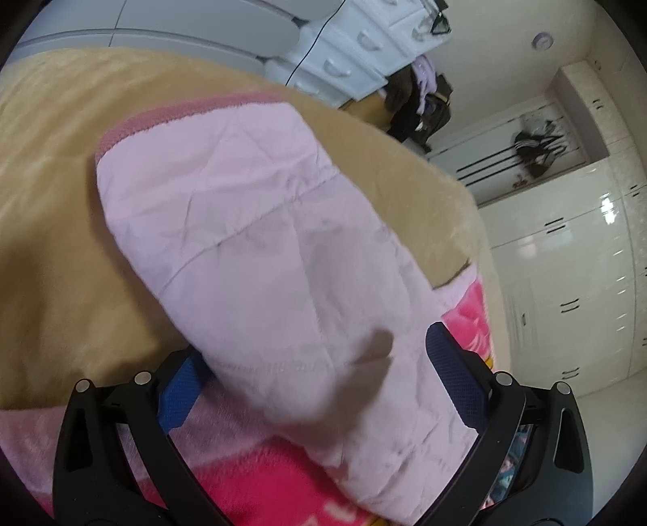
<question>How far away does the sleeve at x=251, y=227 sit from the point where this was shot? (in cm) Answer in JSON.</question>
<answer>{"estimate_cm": 12.5}</answer>
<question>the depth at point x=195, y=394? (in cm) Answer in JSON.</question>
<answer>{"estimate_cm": 7.8}</answer>
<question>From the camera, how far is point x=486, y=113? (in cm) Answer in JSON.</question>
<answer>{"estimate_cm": 206.0}</answer>
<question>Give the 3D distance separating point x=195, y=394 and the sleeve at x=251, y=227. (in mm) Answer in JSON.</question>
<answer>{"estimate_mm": 85}</answer>
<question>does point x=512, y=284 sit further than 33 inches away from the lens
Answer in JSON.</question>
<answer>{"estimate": true}</answer>
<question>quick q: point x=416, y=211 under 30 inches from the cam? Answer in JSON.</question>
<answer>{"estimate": true}</answer>
